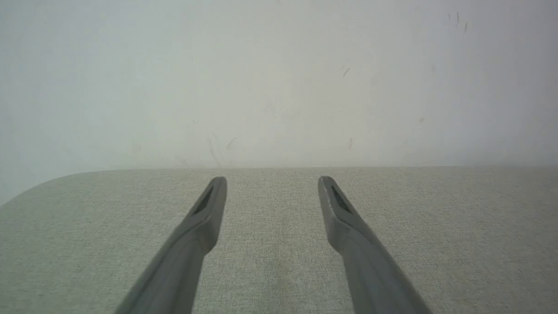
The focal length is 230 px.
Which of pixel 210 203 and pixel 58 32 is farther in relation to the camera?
pixel 58 32

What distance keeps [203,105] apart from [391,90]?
0.334 m

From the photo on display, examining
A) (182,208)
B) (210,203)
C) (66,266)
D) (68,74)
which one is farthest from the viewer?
(68,74)

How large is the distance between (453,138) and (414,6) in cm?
27.3

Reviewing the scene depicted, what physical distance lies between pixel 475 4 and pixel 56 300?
60.9 cm

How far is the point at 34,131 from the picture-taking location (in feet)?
1.379

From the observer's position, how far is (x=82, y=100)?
0.392m

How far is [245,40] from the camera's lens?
0.344 m

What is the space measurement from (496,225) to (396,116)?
0.804 feet

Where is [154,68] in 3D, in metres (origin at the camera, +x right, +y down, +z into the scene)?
(-0.208, -0.146, 0.367)

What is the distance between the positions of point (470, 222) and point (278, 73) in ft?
1.066

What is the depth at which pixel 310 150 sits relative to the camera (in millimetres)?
453

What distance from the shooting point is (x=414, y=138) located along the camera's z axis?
44.3 centimetres

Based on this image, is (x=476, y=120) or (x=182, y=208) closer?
(x=182, y=208)

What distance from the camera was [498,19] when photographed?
1.086ft

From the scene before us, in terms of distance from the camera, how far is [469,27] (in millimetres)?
337

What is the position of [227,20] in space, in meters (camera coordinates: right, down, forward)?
(-0.078, -0.203, 0.327)

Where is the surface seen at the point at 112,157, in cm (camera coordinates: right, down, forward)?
(-33.9, 0.1, 45.4)

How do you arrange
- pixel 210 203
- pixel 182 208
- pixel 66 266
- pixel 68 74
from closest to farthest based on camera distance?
pixel 210 203 < pixel 66 266 < pixel 182 208 < pixel 68 74

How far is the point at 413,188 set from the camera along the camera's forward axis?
0.294 metres

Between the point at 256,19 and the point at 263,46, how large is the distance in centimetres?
4.0

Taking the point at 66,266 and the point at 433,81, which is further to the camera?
the point at 433,81

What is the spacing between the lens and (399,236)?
220mm
